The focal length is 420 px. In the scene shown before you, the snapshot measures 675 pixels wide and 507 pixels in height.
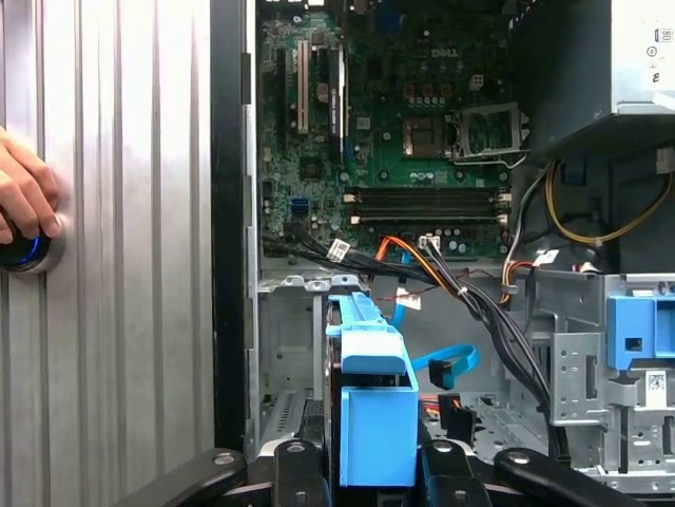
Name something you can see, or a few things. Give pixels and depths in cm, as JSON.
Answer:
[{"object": "button", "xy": [23, 252], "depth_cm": 39.8}]

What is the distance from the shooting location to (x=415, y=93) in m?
0.410

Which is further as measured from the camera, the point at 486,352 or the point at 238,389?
the point at 486,352

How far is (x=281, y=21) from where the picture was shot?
16.11 inches

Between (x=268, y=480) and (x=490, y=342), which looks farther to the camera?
(x=490, y=342)

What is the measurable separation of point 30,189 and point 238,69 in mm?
261

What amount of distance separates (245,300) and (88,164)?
29.3 cm

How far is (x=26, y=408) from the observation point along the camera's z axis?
1.412 ft

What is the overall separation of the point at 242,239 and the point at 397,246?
0.178 metres

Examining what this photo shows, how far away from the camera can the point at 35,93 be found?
430mm

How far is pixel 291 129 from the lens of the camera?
40.6 cm

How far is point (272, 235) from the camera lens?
1.331 feet

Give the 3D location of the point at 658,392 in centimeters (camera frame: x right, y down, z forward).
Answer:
(21.1, 8.7, 27.0)

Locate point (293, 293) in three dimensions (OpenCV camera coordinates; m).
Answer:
(-0.027, 0.023, 0.275)

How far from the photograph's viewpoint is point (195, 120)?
1.412 ft

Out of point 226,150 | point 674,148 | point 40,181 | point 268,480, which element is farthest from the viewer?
point 40,181

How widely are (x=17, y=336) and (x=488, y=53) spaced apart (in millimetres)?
558

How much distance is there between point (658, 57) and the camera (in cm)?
27.1
